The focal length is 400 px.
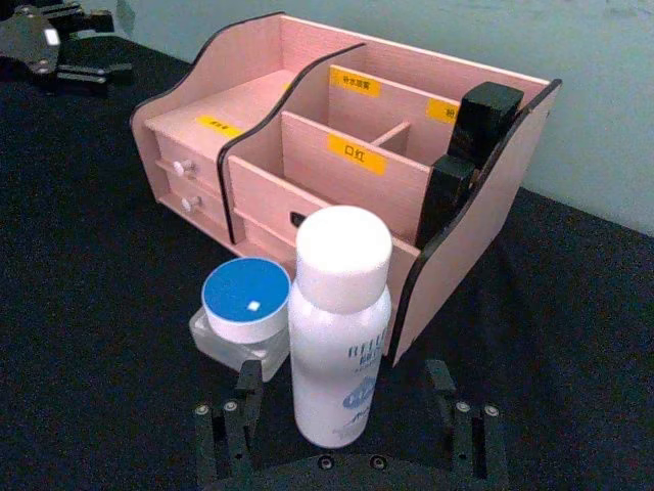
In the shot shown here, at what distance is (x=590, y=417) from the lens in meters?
0.244

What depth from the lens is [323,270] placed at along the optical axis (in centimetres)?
13.8

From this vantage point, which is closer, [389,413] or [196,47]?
[389,413]

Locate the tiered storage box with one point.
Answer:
[338,174]

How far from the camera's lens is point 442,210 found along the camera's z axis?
0.768 feet

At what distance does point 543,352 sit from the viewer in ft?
0.908

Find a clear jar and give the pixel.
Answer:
(243, 312)

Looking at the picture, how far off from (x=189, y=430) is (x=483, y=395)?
7.15 inches

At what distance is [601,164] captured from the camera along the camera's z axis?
0.379 meters

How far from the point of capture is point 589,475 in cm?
22.1

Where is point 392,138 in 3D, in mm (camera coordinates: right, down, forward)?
(51, -80, 299)

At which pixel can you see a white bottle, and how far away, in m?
[340, 326], 0.154 m

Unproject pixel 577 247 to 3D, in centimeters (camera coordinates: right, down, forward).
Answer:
(22.6, 0.1, 35.6)

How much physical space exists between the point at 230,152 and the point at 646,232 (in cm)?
39.5

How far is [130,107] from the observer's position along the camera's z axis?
55.3 cm

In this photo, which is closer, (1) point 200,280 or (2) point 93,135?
(1) point 200,280

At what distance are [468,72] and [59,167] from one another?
421mm

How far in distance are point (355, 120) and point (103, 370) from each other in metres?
0.267

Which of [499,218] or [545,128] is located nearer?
[499,218]

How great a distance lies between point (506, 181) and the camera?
28.5 centimetres
